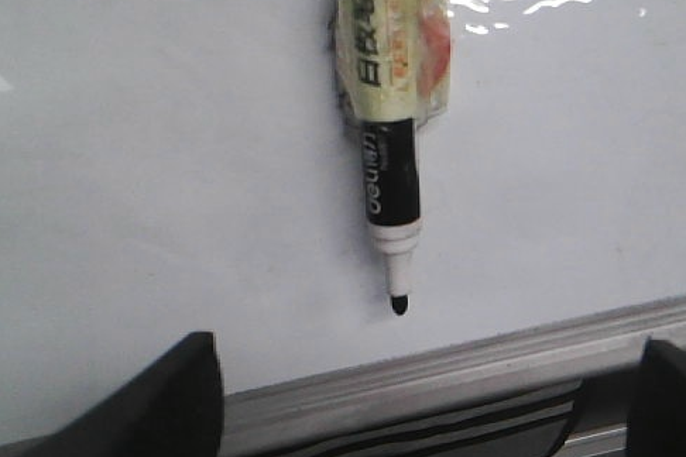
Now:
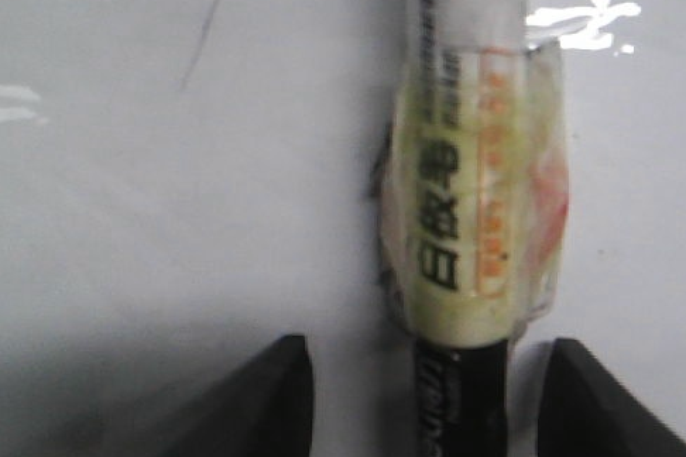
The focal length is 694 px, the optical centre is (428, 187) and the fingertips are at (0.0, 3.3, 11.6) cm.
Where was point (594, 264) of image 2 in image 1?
[474, 90]
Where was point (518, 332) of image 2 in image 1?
[421, 120]
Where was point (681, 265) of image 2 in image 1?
[528, 87]
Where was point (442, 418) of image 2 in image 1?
[377, 168]
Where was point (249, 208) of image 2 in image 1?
[252, 58]
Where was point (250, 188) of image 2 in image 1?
[252, 46]
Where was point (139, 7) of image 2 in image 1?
out of view
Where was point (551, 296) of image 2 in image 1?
[444, 105]
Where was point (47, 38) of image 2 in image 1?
out of view
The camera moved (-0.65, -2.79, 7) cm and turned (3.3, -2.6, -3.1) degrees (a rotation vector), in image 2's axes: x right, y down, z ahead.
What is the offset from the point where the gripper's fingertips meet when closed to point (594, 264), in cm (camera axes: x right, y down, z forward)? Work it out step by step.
Same point in image 1: (474, 90)
Lens distortion: small
Without the rotation = (474, 90) rotated by (-3.3, 2.6, 3.1) degrees = (509, 134)
Disparity in y = 134 - 264 = -130 px
Pixels from centre = 134 - 187 = -53 px
Depth = (focal length * move down - pixels from centre * move ahead) / disparity = (694 * (-2.79) - (-53) * 7) / (-130) = (-1936.26 - (-371)) / (-130) = -1565.26 / (-130) = 12.0 cm
Right of the camera = (x - centre x) * depth / focal length = (594 - 428) * 12.0 / 694 = 2.9 cm
Down from the camera = (y - centre y) * depth / focal length = (264 - 187) * 12.0 / 694 = 1.3 cm
Offset = (right, down, depth) - fingertips = (2.9, 1.3, 12.0) - (0.0, 3.3, 11.6) = (2.9, -2.0, 0.4) cm
If I closed now, would that point be between the fingertips? no
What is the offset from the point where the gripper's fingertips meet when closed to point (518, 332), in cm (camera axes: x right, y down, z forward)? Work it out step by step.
Same point in image 1: (421, 120)
Lens distortion: small
Without the rotation = (421, 120) rotated by (-3.3, 2.6, 3.1) degrees = (455, 161)
Disparity in y = 161 - 332 = -171 px
Pixels from centre = 161 - 187 = -26 px
Depth = (focal length * move down - pixels from centre * move ahead) / disparity = (694 * (-2.79) - (-26) * 7) / (-171) = (-1936.26 - (-182)) / (-171) = -1754.26 / (-171) = 10.3 cm
Right of the camera = (x - centre x) * depth / focal length = (518 - 428) * 10.3 / 694 = 1.3 cm
Down from the camera = (y - centre y) * depth / focal length = (332 - 187) * 10.3 / 694 = 2.2 cm
Offset = (right, down, depth) - fingertips = (1.3, 2.2, 10.3) - (0.0, 3.3, 11.6) = (1.3, -1.1, -1.3) cm
If I closed now, would that point be between the fingertips? maybe
